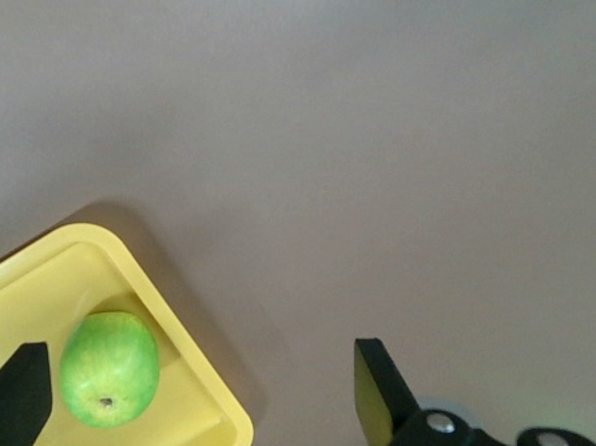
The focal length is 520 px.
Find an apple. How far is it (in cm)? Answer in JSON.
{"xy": [110, 357], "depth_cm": 37.1}
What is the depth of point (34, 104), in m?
0.386
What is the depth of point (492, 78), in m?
0.430
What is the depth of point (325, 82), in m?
0.412
